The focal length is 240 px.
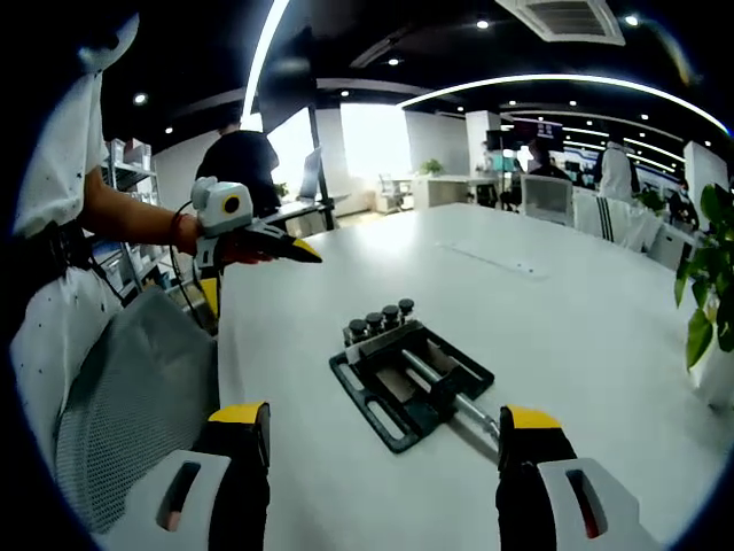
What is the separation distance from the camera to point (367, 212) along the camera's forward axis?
5.070 meters

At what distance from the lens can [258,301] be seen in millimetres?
473

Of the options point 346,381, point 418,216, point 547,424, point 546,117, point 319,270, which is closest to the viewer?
point 547,424

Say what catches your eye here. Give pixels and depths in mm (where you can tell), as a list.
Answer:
- small dark vise (411,374): 235 mm
- mesh chair (127,379)

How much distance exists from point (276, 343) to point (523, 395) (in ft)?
1.118

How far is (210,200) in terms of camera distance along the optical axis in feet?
0.773

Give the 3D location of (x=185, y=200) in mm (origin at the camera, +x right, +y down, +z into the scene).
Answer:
(-3442, -1618, 3075)

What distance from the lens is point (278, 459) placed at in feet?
0.587

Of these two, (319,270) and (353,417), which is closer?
(353,417)

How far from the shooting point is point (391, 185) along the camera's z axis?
453.4 cm

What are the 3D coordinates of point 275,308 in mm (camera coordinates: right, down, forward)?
(-199, 32, 439)

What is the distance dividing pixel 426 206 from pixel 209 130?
4.263m

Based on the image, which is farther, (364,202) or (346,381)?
(364,202)

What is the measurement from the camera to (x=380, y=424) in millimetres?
210

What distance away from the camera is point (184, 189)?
118.21 inches

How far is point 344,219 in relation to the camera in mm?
4668

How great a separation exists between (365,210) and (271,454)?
523.0cm

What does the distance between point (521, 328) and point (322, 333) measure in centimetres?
29.7
